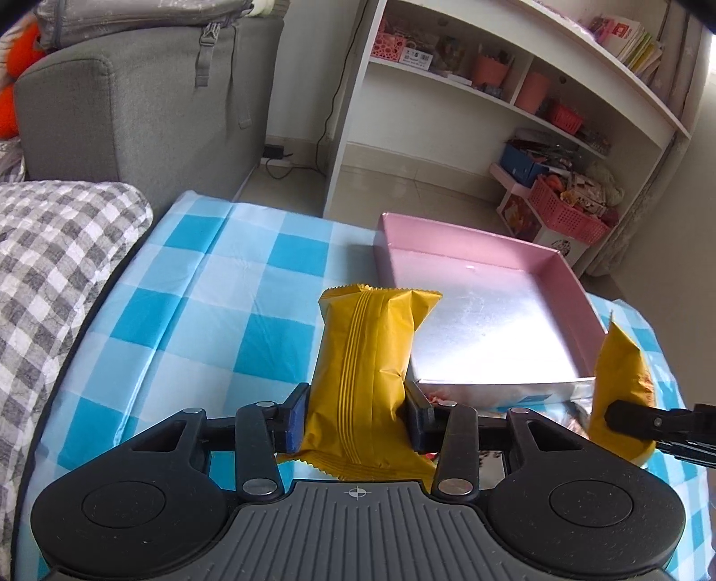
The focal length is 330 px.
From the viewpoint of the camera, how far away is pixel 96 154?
24.8 centimetres

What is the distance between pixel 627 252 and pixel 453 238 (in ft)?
3.510

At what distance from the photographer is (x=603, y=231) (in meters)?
0.907

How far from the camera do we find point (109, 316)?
0.222 m

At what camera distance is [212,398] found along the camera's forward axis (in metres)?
0.211

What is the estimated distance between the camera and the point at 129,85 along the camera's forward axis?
22.3 cm

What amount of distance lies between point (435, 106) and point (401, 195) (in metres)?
0.364

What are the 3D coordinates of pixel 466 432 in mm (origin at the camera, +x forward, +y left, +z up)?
(82, -29, -33)

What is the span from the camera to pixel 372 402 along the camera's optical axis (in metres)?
0.117

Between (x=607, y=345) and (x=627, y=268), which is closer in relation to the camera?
(x=607, y=345)

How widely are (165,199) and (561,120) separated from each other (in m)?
1.173

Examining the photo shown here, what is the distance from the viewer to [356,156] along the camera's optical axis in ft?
3.799

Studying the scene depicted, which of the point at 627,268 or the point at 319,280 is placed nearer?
the point at 319,280

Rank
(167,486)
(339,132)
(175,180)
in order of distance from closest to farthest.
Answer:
(167,486)
(175,180)
(339,132)

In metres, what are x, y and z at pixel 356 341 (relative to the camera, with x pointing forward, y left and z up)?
(0.127, 0.001, -0.012)

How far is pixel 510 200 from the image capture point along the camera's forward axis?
1178 millimetres

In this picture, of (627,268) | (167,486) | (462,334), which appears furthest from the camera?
(627,268)

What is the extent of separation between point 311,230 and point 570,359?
327 mm

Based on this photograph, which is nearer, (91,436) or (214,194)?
(91,436)

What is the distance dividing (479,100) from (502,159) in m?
0.263

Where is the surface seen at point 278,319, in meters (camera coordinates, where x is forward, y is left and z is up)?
(0.269, 0.066, -0.009)

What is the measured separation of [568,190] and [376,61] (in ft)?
2.281

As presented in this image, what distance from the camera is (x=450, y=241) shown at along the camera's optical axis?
36.6cm
